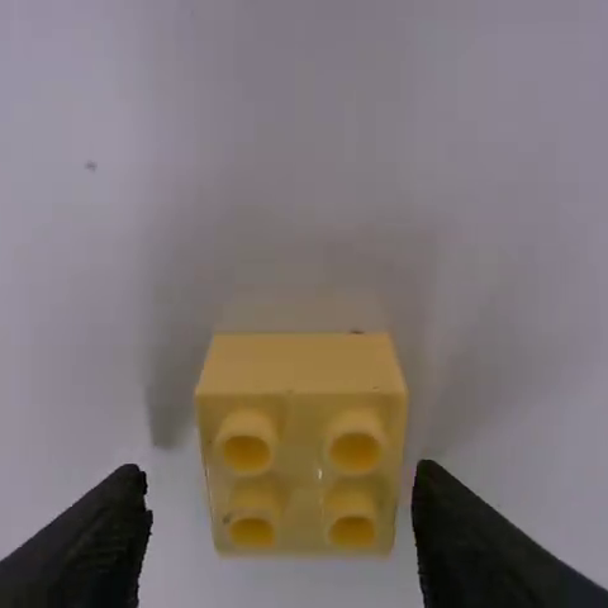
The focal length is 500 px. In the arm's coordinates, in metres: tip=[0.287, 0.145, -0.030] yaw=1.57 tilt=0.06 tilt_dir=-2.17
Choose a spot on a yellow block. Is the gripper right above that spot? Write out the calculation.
Yellow block: pixel (300, 445)
Where the gripper would land: (280, 491)
Gap right in the picture ~ 0.004 m
Gap up in the picture ~ 0.021 m
Picture right, in the arm's axes = (cos(yaw), sin(yaw)) = (cos(1.57), sin(1.57)) = (0.001, 1.000)
Picture up, in the arm's axes = (-sin(yaw), cos(yaw)) = (-1.000, 0.001)
Move = gap right * picture right + gap up * picture up = 0.004 * (0.001, 1.000) + 0.021 * (-1.000, 0.001) = (-0.021, 0.004) m
Target = tip + move = (0.287, 0.145) + (-0.021, 0.004) = (0.266, 0.149) m
Length of the move = sqrt((-0.021)**2 + 0.004**2) = 0.021 m
Lined up (within 0.02 m)? 0.021 >= 0.02, so no
